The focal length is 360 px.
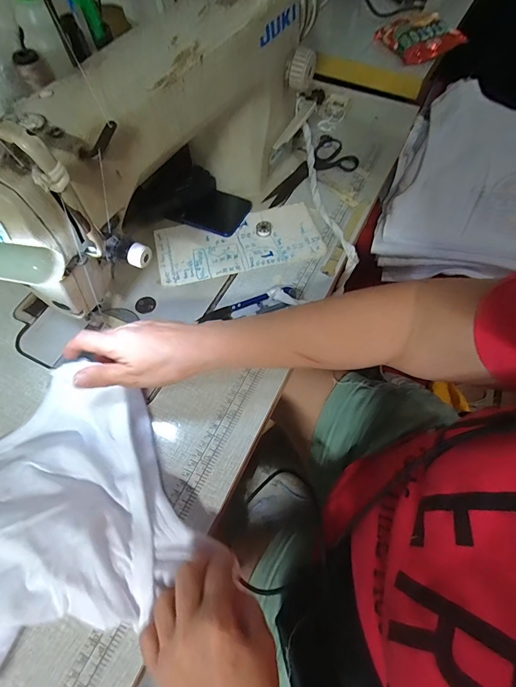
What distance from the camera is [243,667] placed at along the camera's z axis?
0.221 metres

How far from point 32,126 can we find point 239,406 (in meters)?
0.280

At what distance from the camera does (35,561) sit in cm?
26.0

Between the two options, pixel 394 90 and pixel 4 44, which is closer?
pixel 4 44

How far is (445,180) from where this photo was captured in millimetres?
609

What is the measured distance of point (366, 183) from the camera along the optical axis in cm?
54.5

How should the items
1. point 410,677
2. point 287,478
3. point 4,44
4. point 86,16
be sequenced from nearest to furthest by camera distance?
point 410,677 < point 86,16 < point 4,44 < point 287,478

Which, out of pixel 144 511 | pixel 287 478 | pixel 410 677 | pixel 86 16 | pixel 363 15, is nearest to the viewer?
pixel 410 677

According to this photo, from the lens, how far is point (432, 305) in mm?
315

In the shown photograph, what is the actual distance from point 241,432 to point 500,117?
0.720 metres

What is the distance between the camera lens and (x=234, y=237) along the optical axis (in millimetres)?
484

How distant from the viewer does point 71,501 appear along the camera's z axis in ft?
0.962

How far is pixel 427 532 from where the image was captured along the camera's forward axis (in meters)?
0.271

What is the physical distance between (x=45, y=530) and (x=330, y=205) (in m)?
0.497

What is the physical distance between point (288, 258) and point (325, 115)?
1.127 ft

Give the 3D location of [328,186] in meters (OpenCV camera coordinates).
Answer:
(0.106, -0.237, 0.542)

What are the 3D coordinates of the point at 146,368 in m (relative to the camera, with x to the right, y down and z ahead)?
(-0.095, 0.022, 0.307)

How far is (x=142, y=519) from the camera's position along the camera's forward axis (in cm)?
29.7

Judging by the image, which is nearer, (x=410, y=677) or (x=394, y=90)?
(x=410, y=677)

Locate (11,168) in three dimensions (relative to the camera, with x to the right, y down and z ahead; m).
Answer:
(-0.153, -0.108, 0.220)

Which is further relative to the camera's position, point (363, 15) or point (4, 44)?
point (363, 15)

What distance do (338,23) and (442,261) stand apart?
0.671 meters

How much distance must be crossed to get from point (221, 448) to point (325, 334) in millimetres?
148
